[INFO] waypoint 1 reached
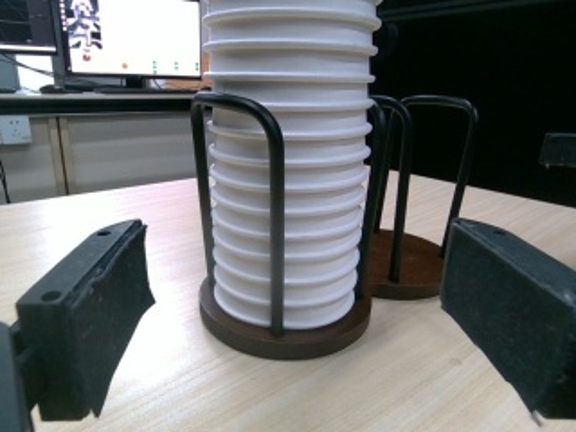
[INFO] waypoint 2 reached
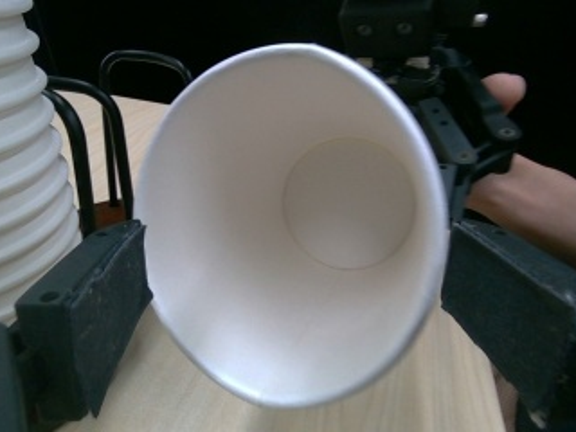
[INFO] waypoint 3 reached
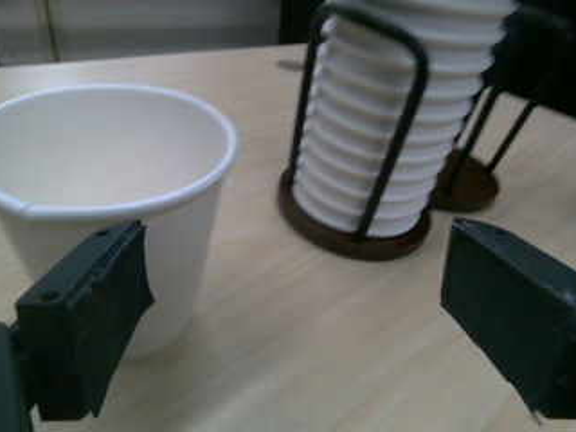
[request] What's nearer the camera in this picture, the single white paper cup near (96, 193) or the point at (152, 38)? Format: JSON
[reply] {"result": "single white paper cup near (96, 193)"}
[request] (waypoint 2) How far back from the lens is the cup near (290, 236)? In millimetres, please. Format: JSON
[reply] {"result_mm": 155}
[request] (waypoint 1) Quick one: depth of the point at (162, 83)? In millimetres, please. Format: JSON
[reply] {"result_mm": 1837}
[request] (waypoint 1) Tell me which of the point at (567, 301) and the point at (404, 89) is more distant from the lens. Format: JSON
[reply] {"result": "point at (404, 89)"}
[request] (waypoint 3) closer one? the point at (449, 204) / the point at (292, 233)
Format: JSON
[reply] {"result": "point at (292, 233)"}
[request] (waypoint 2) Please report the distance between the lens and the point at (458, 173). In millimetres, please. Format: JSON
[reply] {"result_mm": 164}
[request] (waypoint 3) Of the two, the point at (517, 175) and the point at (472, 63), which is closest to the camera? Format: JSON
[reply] {"result": "point at (472, 63)"}
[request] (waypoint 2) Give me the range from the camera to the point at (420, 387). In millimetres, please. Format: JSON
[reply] {"result_mm": 215}
